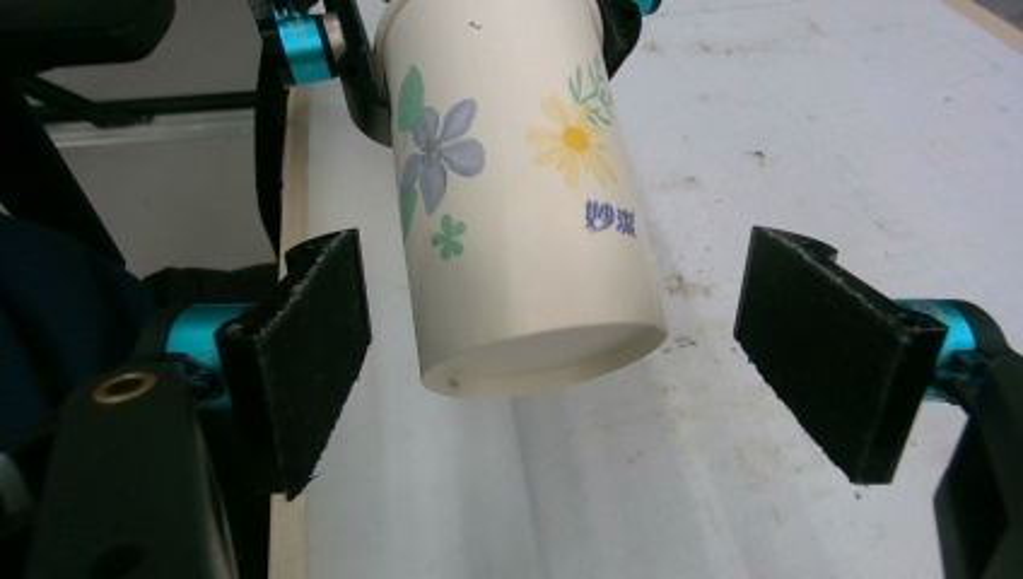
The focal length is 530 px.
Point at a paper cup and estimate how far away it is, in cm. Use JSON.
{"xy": [539, 314], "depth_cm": 9.6}
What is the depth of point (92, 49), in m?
0.322
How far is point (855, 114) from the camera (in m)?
0.334
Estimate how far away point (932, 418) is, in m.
0.211
